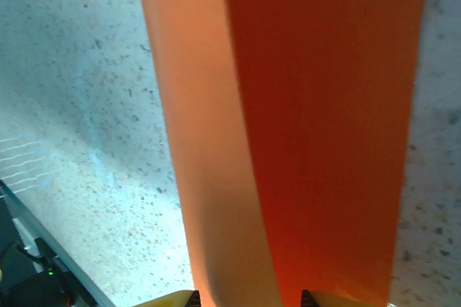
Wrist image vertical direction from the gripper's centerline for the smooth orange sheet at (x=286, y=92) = Up
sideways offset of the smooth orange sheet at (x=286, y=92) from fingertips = Right 0.9 centimetres
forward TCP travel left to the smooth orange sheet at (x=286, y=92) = 1.9 centimetres
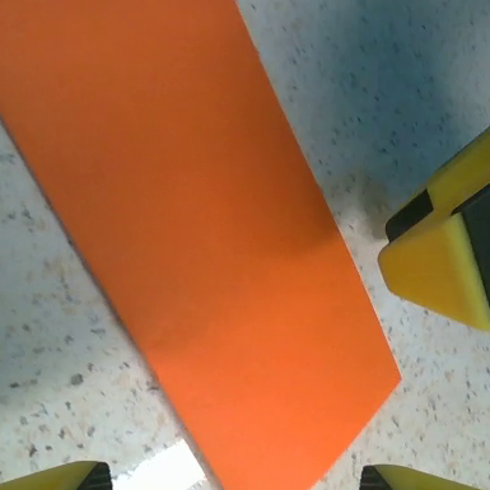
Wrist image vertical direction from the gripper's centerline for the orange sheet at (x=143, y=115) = Up
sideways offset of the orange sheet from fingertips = Left 3.1 centimetres
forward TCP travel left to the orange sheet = 10.1 centimetres
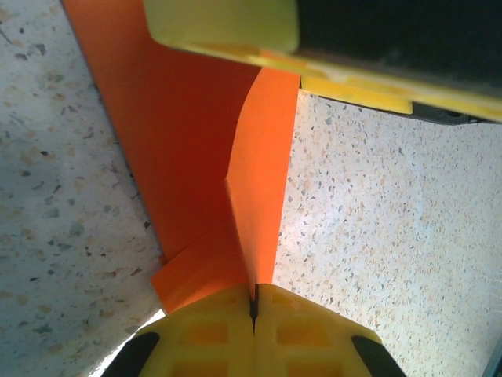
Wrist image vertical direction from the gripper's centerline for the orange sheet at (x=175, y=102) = Up
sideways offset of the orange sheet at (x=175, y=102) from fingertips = Left 2.4 centimetres
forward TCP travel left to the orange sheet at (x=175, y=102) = 2.5 centimetres
